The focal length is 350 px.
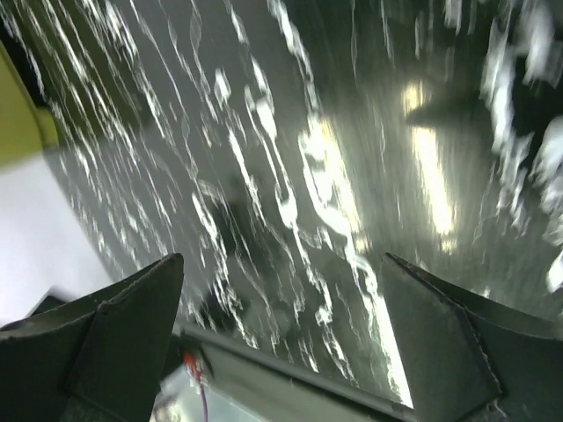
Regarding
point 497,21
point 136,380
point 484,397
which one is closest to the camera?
point 484,397

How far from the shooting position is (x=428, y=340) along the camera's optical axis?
0.330 feet

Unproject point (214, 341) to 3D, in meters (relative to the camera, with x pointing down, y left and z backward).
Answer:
(0.199, 0.111, -0.538)

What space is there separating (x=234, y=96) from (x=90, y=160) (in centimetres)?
40.1

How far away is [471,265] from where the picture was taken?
0.19 metres

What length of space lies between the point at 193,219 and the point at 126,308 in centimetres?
30.5

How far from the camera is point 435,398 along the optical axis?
3.80 inches

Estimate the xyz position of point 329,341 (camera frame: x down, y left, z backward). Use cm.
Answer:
(11.8, -4.1, -31.9)

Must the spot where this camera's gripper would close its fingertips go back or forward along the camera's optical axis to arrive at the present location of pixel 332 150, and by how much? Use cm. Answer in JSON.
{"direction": "forward", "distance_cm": 6.8}

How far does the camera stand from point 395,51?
0.16 m

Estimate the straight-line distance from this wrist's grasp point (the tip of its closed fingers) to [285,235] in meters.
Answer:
0.14

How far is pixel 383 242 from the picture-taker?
22.2cm

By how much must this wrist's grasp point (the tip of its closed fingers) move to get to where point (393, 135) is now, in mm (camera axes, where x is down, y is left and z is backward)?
(-62, -60, -36)

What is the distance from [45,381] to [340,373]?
0.31 meters

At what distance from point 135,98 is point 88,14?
0.300 feet

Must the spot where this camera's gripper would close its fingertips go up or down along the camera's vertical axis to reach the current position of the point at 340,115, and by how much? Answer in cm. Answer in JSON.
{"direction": "up", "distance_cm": 7.7}

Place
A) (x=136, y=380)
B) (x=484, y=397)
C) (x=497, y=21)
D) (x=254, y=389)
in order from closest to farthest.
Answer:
(x=484, y=397)
(x=136, y=380)
(x=497, y=21)
(x=254, y=389)

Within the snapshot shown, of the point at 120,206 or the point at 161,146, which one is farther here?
the point at 120,206

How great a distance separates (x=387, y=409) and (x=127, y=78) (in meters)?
0.41

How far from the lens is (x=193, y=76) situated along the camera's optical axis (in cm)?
27.5

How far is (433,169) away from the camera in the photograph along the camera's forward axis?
0.586 feet

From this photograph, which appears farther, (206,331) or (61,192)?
(61,192)

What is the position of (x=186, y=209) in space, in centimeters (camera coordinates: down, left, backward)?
(-0.6, 11.3, -39.5)

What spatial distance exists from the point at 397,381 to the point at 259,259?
0.520 feet

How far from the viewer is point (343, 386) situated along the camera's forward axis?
0.34m

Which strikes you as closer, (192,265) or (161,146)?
(161,146)

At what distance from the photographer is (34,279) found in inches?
29.28
